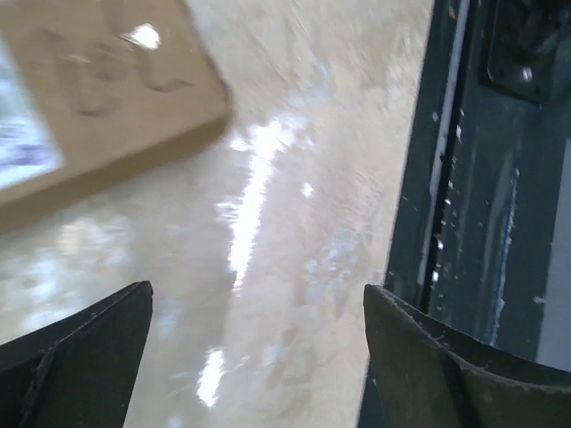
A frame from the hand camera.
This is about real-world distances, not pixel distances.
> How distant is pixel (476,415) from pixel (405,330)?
approx. 3.5 centimeters
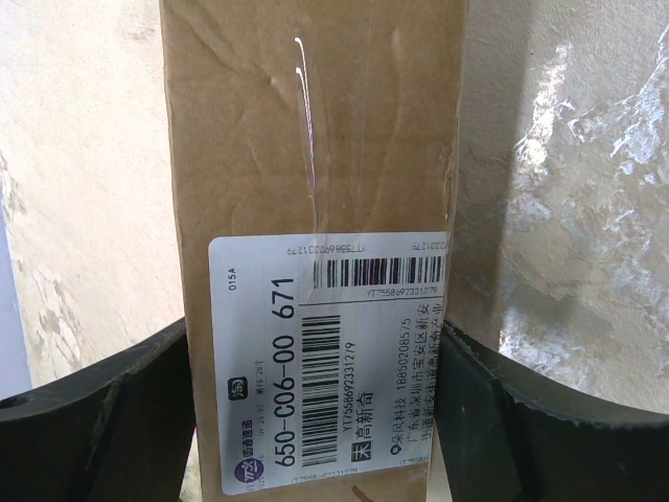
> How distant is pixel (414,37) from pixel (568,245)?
approx. 9.0 centimeters
